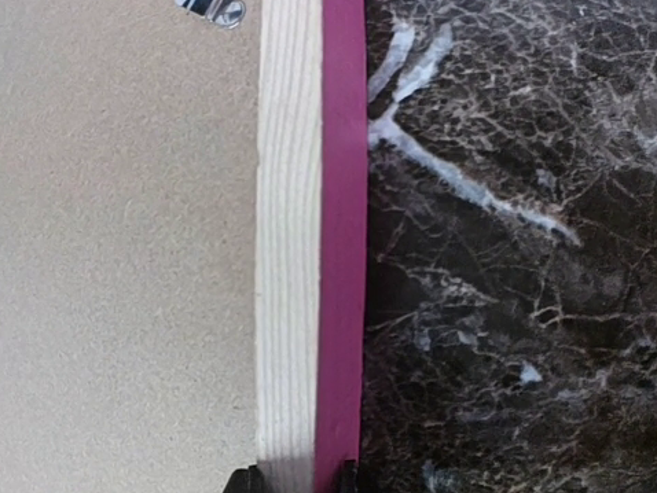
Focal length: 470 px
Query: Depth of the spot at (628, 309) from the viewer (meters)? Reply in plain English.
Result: In camera coordinates, the spot at (628, 309) has a depth of 0.072 meters.
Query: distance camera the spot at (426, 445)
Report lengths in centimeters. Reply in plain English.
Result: From the lens, the spot at (426, 445) is about 9.2 centimeters away.
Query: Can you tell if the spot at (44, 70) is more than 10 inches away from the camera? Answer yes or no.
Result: no
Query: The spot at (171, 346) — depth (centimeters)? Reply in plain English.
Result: In this image, the depth of the spot at (171, 346) is roughly 11.8 centimeters.
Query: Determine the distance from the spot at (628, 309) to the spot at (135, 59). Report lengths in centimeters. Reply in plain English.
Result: Measured in 3D, the distance from the spot at (628, 309) to the spot at (135, 59) is 14.3 centimeters.
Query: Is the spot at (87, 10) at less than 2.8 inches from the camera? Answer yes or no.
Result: no
